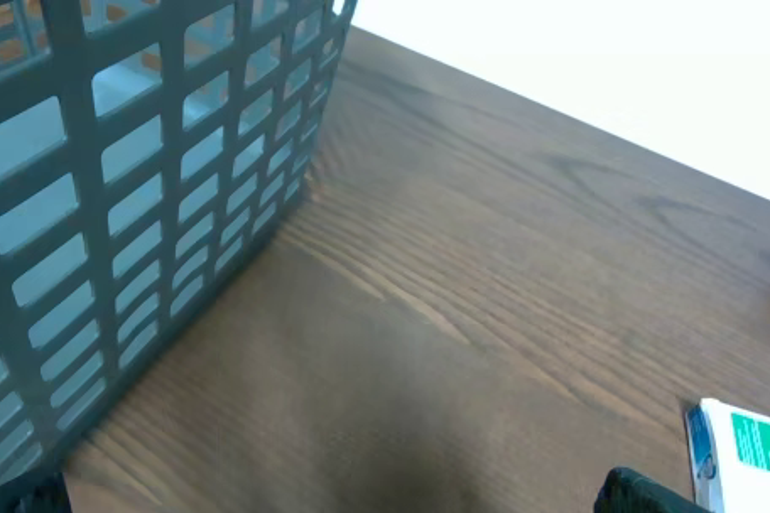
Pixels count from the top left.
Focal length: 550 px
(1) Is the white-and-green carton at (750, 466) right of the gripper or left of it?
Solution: My answer: right.
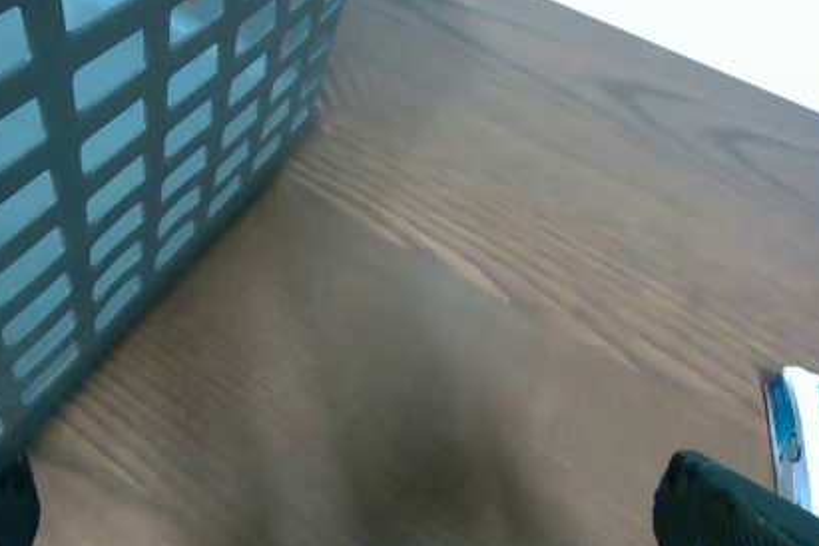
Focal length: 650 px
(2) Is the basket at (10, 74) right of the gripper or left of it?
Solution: My answer: left.
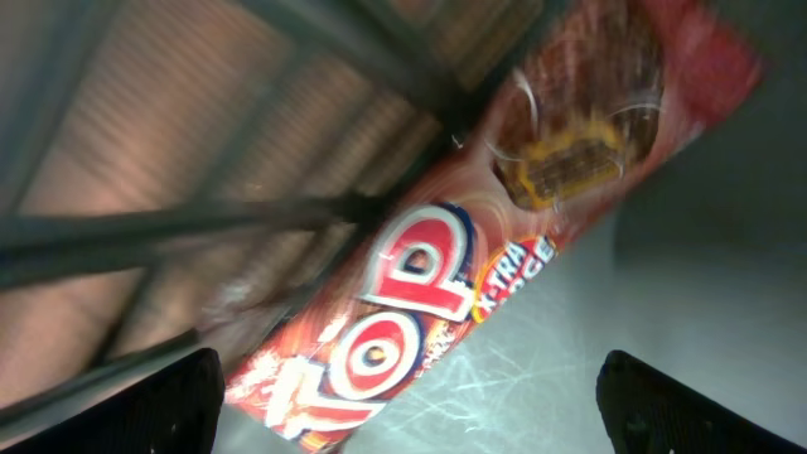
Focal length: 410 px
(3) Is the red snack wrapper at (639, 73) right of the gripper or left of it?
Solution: My answer: right.
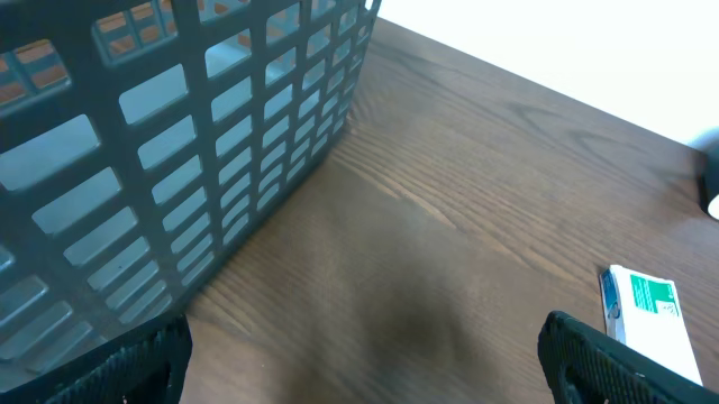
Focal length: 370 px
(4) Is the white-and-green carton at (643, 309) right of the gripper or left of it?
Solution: My answer: right.
